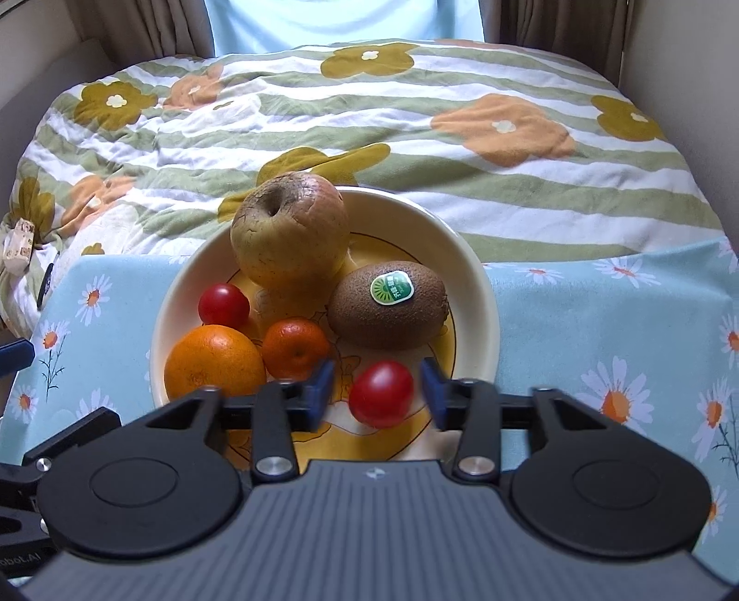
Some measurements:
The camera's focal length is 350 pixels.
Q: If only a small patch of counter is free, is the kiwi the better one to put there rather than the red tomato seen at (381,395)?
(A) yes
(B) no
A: B
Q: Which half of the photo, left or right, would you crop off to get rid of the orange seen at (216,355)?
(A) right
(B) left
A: B
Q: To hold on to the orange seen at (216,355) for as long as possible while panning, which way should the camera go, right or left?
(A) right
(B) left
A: B
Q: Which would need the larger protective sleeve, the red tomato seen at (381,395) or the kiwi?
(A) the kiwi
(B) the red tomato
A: A
